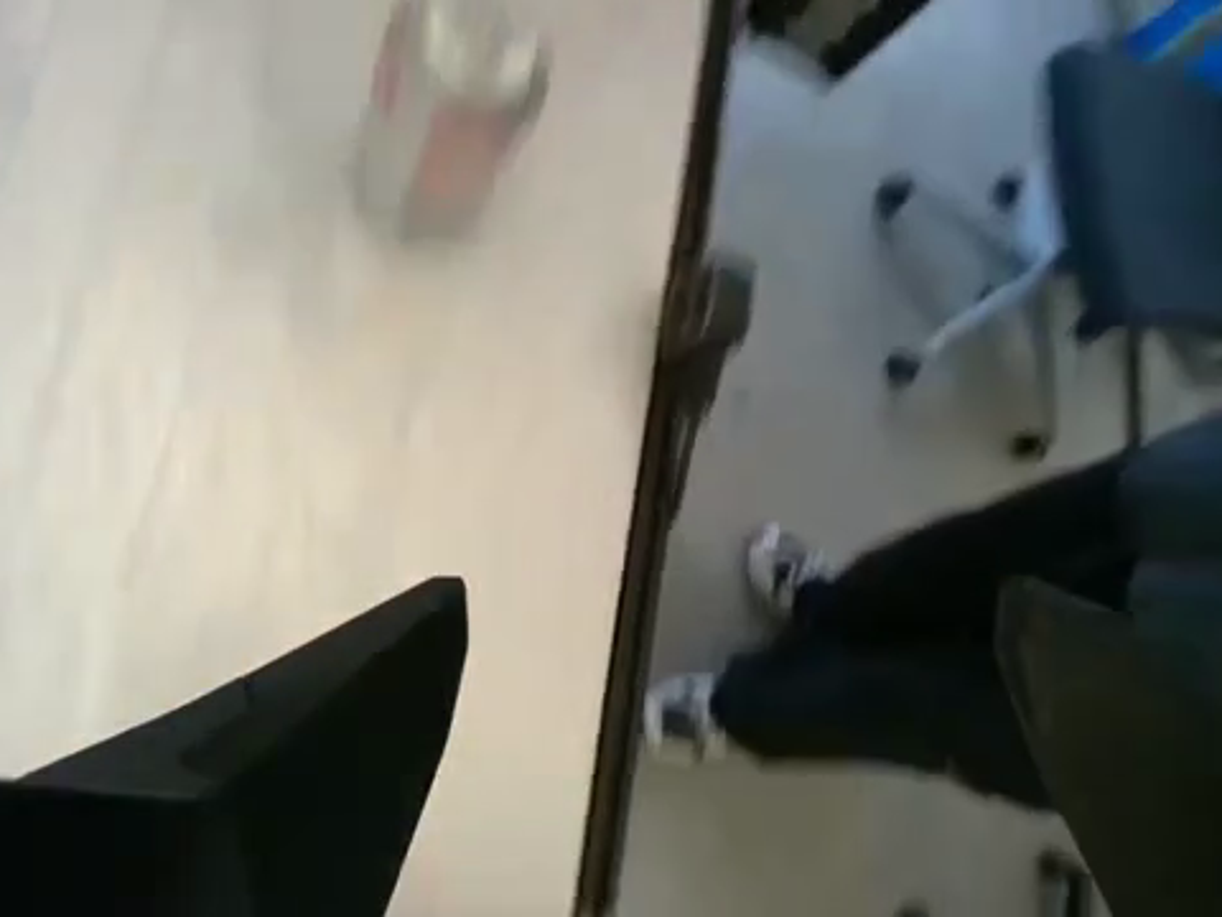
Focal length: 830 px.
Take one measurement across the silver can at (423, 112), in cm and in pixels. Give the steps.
Physical span ≈ 6.5 cm
Edge pixels: (370, 101), (521, 134)
Apparent span = √((521 − 370)² + (134 − 101)²) = 155 px
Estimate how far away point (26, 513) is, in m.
0.32
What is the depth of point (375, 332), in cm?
39.6
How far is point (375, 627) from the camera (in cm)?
8.7
